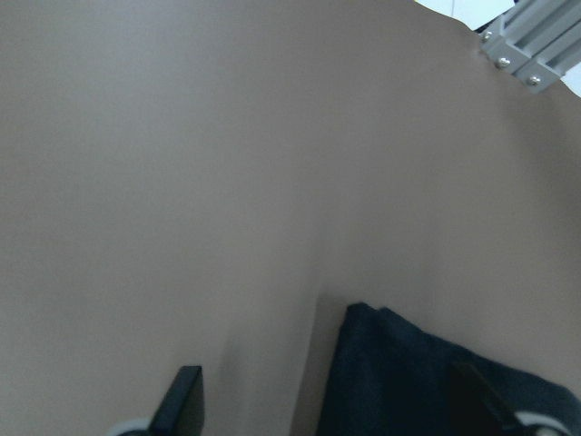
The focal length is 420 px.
<question>Please report the distance between the lens and pixel (34, 231).
a. 11.9 inches
b. 6.9 inches</question>
<answer>b</answer>
<question>Do you think pixel (303, 36) or pixel (306, 312) is closer to the camera?
a. pixel (303, 36)
b. pixel (306, 312)</question>
<answer>b</answer>
<question>i need the depth for pixel (520, 291)
a. 9.8 inches
b. 4.7 inches</question>
<answer>a</answer>
<question>At what distance from the camera does pixel (213, 391) appear?
a. 3.2 inches
b. 6.7 inches
c. 14.0 inches
d. 1.6 inches</question>
<answer>b</answer>
<question>In the actual world, pixel (34, 231) is how far from pixel (303, 36)?
a. 7.7 inches
b. 15.6 inches
c. 63.5 inches
d. 31.5 inches</question>
<answer>a</answer>
